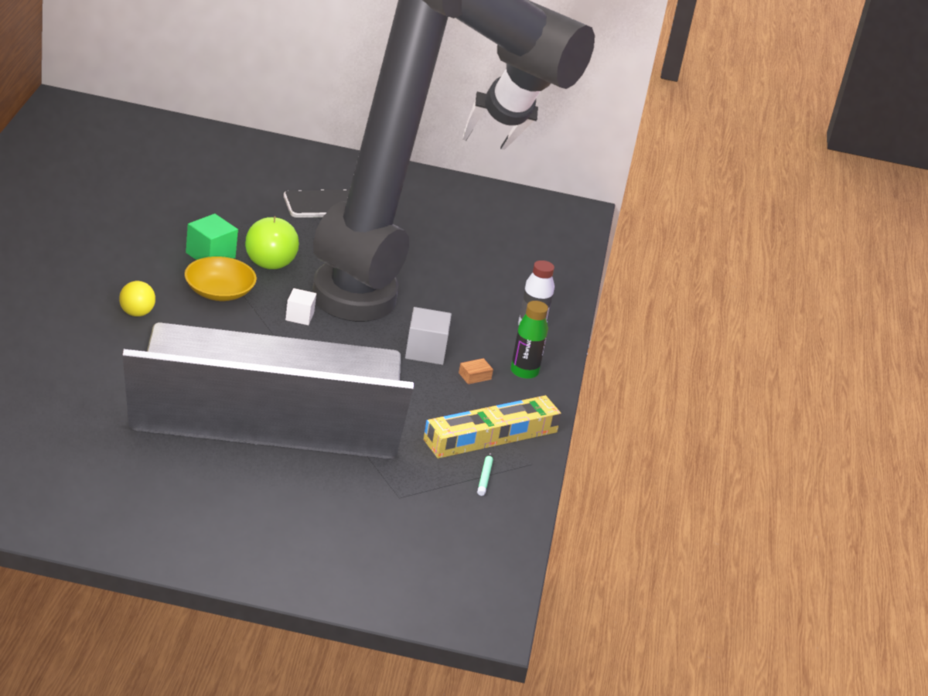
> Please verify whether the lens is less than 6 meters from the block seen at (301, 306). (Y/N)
Y.
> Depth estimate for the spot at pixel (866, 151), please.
5.28 meters.
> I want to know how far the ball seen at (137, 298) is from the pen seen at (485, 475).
0.57 meters.
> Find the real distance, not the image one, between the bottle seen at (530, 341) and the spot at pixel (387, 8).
0.69 meters.
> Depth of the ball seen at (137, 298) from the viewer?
2.56 meters.
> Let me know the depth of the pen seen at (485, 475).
2.39 meters.
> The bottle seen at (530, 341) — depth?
2.57 meters.
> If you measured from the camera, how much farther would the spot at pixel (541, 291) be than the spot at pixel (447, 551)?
0.39 meters.
